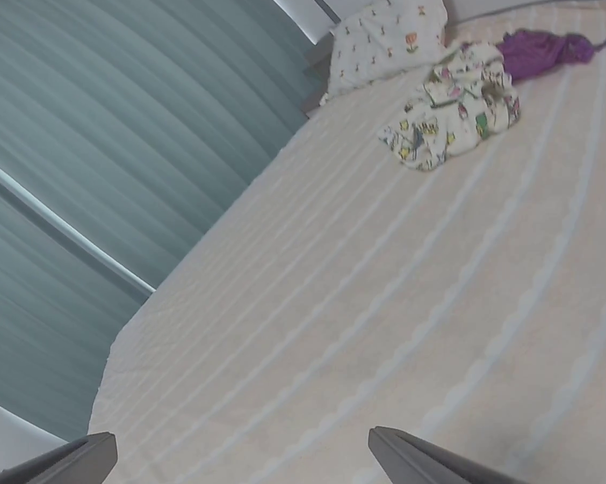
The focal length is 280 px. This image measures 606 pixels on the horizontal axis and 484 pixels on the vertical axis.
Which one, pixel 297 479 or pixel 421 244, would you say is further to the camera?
pixel 421 244

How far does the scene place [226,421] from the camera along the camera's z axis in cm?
35.2

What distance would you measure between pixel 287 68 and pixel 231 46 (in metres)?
0.353

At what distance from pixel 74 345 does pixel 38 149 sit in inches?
48.16

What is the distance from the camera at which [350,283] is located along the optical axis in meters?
0.421

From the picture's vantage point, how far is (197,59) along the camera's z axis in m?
1.348

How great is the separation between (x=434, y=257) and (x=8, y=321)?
2.111m

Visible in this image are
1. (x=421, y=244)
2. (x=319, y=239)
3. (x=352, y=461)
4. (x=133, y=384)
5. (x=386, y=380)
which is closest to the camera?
(x=352, y=461)

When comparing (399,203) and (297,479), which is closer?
(297,479)

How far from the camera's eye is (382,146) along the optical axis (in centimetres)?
66.8

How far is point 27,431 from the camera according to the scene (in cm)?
105.2

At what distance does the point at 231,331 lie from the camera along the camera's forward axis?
52.5 centimetres

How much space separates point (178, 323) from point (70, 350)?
4.301ft

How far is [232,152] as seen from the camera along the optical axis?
60.64 inches

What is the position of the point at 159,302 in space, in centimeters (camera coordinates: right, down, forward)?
(-57.8, 23.7, 100.7)

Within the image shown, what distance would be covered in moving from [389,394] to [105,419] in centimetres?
84.2

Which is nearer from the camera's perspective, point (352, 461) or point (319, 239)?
point (352, 461)

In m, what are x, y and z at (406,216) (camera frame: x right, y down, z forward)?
(0.164, -0.042, 0.446)

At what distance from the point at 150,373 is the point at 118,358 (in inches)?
17.26

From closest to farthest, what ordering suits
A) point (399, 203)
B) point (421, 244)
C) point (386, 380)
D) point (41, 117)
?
1. point (386, 380)
2. point (421, 244)
3. point (399, 203)
4. point (41, 117)

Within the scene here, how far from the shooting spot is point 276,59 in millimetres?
1567

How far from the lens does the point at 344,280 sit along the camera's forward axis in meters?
0.433

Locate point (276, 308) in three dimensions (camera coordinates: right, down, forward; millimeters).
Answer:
(-45, 118, 488)
